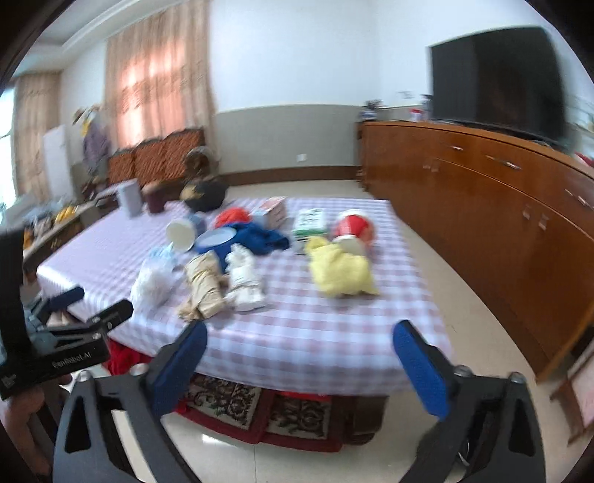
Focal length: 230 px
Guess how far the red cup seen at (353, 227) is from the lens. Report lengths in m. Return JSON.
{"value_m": 0.346}

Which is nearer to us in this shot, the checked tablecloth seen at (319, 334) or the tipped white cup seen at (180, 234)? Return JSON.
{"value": "checked tablecloth"}

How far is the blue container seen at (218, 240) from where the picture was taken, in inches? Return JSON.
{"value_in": 13.6}

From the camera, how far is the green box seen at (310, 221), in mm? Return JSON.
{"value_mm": 417}

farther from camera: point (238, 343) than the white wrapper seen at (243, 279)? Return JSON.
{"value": false}

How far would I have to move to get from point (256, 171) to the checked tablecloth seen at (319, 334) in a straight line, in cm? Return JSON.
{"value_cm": 269.3}

